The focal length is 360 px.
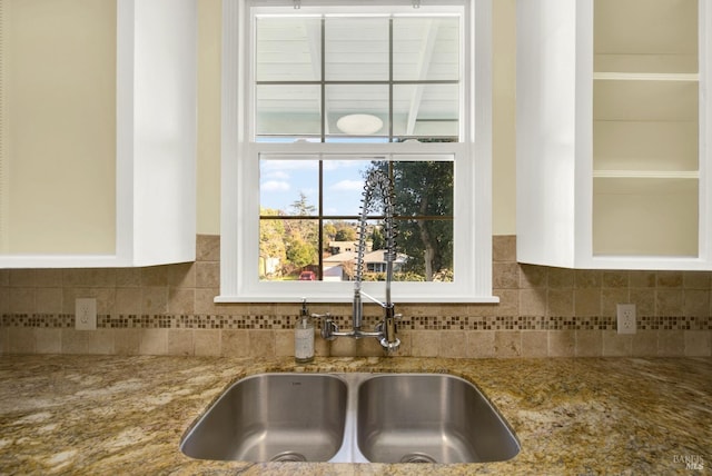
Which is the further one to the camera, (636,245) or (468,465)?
(636,245)

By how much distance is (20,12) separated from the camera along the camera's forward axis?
1.16 metres

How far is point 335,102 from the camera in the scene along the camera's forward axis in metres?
1.56

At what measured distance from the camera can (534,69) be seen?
1.31 m

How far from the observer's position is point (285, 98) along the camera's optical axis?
1567 mm

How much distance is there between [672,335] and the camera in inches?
56.1

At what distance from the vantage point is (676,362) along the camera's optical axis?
54.1 inches

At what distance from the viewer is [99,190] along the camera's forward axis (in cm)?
116

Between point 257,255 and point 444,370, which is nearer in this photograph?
point 444,370

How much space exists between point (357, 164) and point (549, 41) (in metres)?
0.81

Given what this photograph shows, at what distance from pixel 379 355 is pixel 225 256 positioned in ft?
2.41

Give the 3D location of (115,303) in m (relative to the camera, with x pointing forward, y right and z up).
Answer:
(1.44, -0.97, -0.26)

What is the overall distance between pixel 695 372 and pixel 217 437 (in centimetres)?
166

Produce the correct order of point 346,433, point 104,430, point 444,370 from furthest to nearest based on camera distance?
point 444,370 → point 346,433 → point 104,430

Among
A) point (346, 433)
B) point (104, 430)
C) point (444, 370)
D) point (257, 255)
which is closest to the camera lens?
point (104, 430)

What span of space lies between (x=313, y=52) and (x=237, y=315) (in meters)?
1.17

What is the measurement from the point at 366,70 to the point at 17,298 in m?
1.73

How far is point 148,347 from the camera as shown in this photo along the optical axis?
1.44 m

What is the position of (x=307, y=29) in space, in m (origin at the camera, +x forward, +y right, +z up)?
(1.56, -0.21, 0.91)

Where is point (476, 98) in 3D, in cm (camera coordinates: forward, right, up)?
(144, 49, 56)

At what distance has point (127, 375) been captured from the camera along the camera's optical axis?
4.03 ft

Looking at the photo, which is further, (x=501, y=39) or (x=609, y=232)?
(x=501, y=39)

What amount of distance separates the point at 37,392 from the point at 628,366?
201cm
